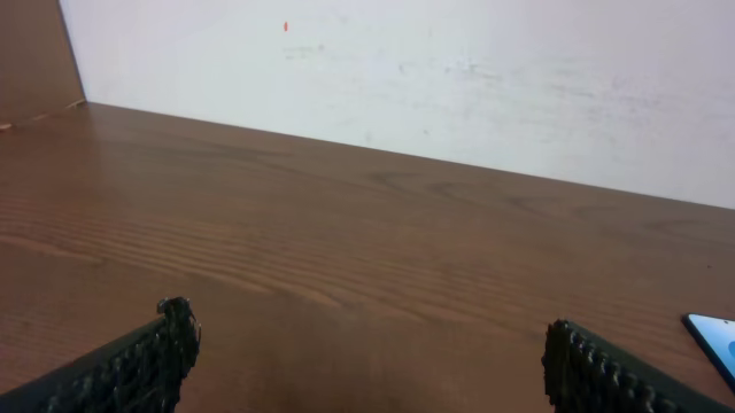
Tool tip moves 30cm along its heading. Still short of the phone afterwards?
no
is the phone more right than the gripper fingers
yes
